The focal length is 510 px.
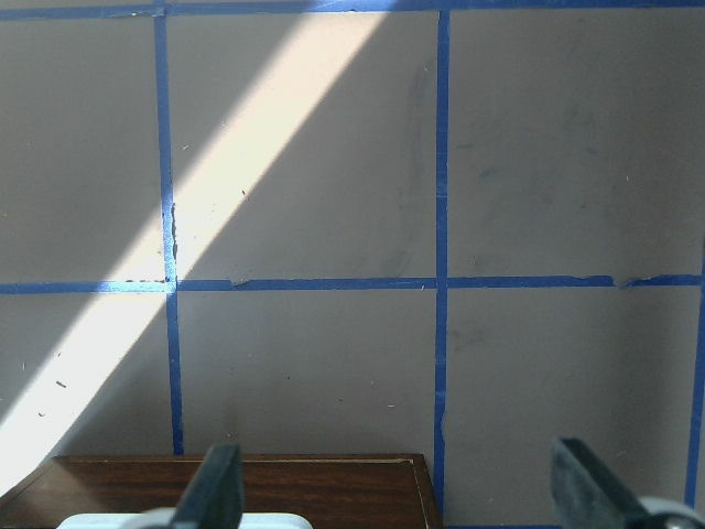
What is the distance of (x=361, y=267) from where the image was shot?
1.479 feet

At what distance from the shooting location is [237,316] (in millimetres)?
458

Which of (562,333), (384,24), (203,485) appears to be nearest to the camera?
(203,485)

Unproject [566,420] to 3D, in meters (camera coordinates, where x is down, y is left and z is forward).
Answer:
(0.140, -0.193, 0.464)

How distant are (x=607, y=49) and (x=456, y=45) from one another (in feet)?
0.41

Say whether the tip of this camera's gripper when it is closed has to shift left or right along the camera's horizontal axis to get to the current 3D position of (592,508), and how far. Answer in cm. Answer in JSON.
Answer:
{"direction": "right", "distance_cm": 4.4}

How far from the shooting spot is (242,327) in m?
0.46

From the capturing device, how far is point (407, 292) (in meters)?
0.45

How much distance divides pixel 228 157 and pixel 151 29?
0.12m

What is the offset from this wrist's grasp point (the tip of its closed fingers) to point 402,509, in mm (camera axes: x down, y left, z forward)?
(126, -25, 227)

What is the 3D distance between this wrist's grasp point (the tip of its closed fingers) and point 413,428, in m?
0.32

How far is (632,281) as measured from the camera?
0.45m

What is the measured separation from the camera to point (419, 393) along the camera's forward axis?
0.46 m

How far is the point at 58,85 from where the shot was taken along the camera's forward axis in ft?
1.43

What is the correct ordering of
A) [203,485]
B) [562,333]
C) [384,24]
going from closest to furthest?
[203,485] < [384,24] < [562,333]

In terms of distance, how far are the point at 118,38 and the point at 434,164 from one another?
28.9 cm

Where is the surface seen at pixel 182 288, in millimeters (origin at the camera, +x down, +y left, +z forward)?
(19, 153, 455)

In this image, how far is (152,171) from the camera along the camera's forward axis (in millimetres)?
444

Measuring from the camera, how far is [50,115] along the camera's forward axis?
0.44 m

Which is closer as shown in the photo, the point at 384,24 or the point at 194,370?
the point at 384,24

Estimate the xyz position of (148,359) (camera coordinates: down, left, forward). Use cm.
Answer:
(8.5, 18.7, 46.4)

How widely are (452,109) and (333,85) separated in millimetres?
103

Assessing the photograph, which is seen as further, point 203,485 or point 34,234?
point 34,234

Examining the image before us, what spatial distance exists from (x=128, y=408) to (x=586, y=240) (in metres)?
0.44

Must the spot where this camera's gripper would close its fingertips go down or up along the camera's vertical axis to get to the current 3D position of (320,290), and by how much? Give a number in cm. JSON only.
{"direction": "up", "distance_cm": 3.7}

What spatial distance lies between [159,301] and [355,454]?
8.84 inches
